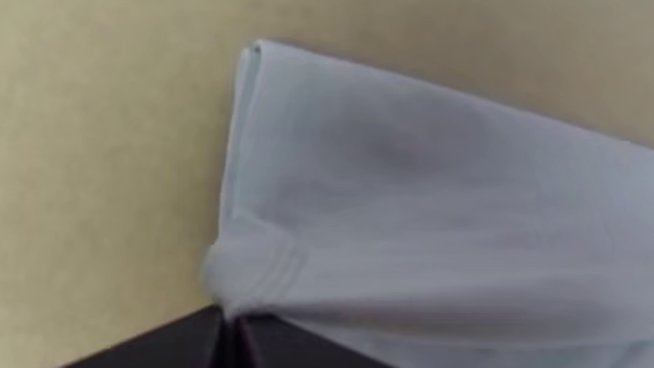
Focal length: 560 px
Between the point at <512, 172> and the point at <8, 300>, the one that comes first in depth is the point at <8, 300>.
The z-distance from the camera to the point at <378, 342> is 0.175 meters.
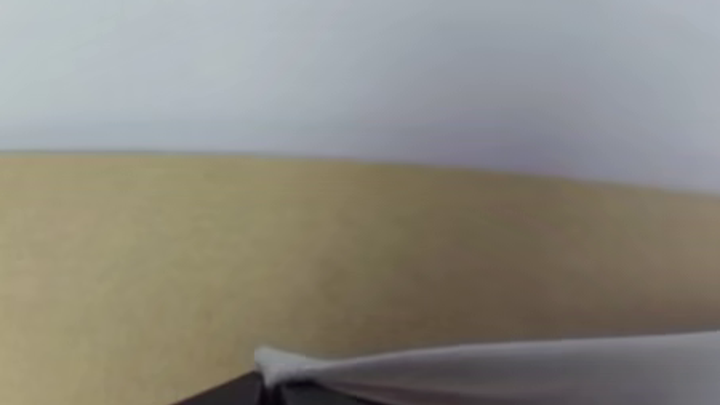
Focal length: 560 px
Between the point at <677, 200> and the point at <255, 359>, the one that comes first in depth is the point at <255, 359>.
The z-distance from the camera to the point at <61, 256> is 0.182 meters.
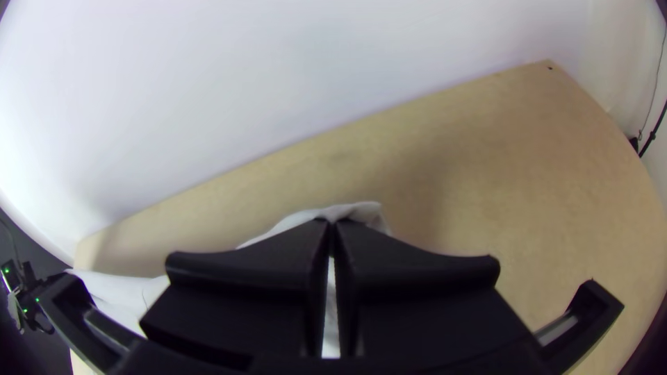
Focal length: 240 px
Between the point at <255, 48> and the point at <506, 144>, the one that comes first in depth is the point at <506, 144>.
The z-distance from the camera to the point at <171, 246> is 0.228 meters.
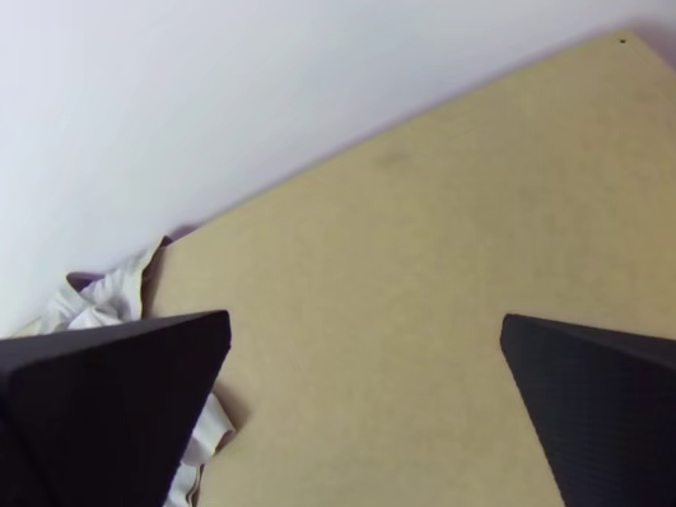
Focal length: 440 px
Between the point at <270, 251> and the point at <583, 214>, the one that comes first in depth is the point at <583, 214>.
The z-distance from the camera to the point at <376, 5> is 0.357 meters.
